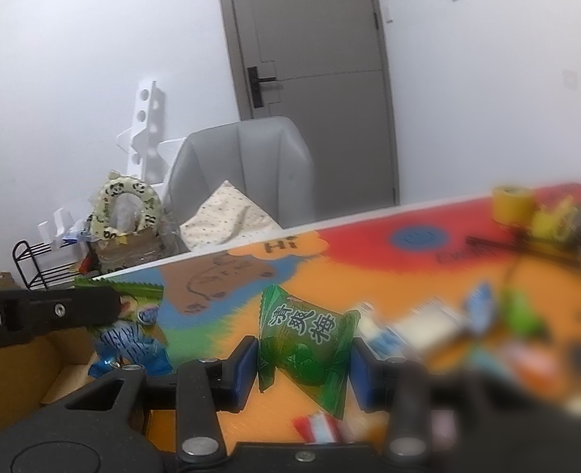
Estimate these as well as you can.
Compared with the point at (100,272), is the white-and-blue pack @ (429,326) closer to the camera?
Yes
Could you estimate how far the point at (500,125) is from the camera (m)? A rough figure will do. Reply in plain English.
1.0 metres.
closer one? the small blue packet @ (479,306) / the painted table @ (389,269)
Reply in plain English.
Pretty sure it's the small blue packet.
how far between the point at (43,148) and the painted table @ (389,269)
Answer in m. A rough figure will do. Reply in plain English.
Roughly 2.2 metres in a straight line.
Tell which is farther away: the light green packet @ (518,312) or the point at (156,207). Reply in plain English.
Probably the point at (156,207).
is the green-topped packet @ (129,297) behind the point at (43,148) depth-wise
No
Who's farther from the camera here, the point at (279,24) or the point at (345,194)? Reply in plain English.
Looks like the point at (345,194).
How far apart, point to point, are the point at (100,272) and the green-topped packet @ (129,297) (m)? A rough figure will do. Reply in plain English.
~2.1 metres
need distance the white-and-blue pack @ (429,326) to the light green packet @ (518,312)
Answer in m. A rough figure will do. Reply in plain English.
Roughly 0.1 metres in a straight line.
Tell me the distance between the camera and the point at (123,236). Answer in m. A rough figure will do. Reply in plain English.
I'd say 1.7 metres.
